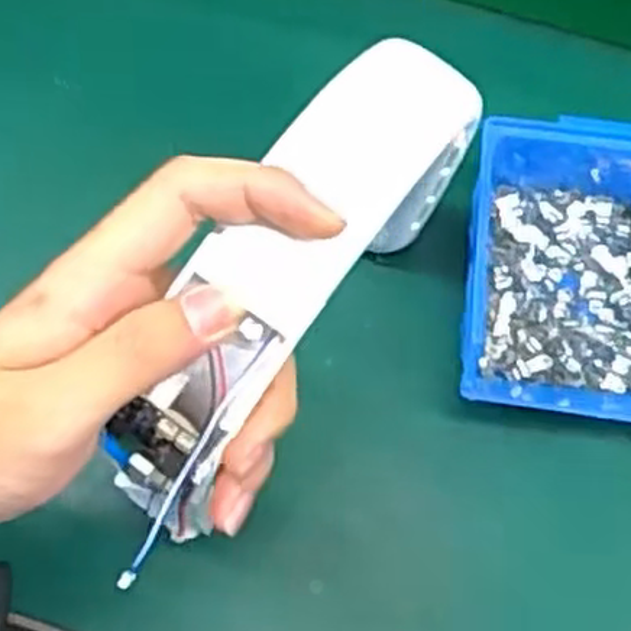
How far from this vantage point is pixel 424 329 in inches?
19.91

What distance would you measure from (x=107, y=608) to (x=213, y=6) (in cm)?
32.3

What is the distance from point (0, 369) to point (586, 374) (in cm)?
29.8

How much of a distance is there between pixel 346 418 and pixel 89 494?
0.434 feet

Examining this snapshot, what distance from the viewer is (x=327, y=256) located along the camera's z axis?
299 millimetres

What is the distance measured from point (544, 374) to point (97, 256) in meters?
0.262

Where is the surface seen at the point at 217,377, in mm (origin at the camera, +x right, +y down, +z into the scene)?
(-31, 19, 308)

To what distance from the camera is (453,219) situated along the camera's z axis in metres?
0.518

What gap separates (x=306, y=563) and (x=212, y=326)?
0.209 metres

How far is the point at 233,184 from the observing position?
286mm

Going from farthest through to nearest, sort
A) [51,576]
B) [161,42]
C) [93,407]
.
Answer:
[161,42]
[51,576]
[93,407]

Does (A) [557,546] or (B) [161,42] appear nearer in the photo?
(A) [557,546]

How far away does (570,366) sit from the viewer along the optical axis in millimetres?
483

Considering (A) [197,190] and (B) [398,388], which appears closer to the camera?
(A) [197,190]

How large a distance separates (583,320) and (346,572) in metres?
0.172

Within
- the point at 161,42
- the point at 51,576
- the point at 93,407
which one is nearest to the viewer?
the point at 93,407

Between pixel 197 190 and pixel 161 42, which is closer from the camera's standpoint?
pixel 197 190

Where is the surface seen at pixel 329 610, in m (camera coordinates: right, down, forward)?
(0.006, 0.138, 0.459)

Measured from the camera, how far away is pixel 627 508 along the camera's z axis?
488 millimetres

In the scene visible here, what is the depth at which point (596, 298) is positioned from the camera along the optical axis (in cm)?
50.3

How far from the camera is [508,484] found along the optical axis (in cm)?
48.9

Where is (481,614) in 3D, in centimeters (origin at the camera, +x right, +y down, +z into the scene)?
(7.9, 14.3, 47.0)

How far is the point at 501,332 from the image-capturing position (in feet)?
1.604
